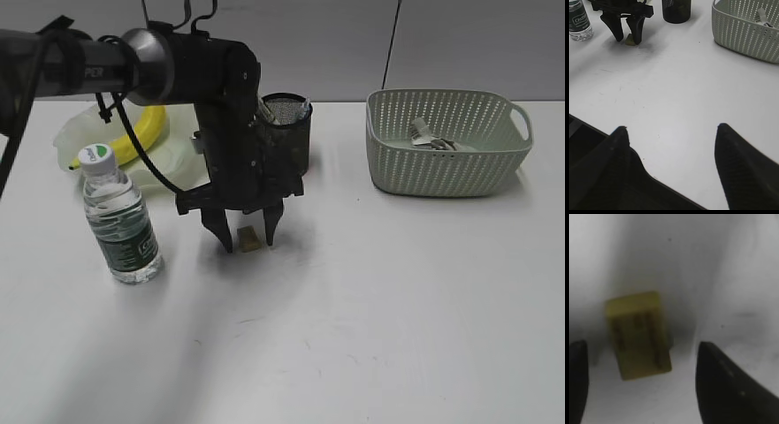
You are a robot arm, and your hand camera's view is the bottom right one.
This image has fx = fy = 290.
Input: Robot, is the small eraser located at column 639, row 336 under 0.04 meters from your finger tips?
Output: Yes
